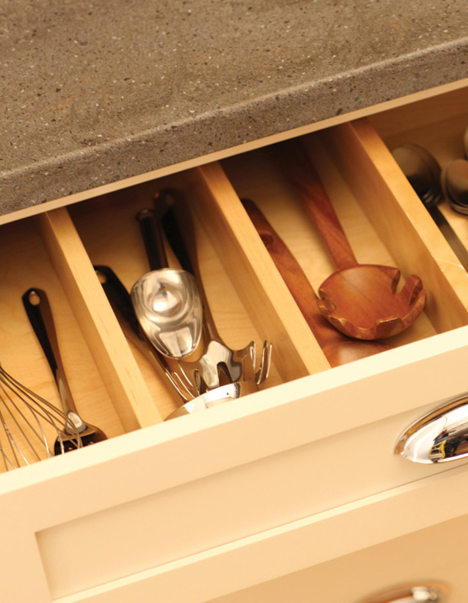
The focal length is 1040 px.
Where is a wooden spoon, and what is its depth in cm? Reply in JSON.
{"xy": [351, 281], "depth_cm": 113.8}
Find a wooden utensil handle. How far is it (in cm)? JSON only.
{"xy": [309, 298], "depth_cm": 114.9}
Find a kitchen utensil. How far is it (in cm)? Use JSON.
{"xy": [215, 347], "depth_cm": 112.0}
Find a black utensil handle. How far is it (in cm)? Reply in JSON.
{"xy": [47, 341], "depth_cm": 113.1}
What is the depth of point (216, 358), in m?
1.111
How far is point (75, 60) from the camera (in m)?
1.084
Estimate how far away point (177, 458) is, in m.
0.880
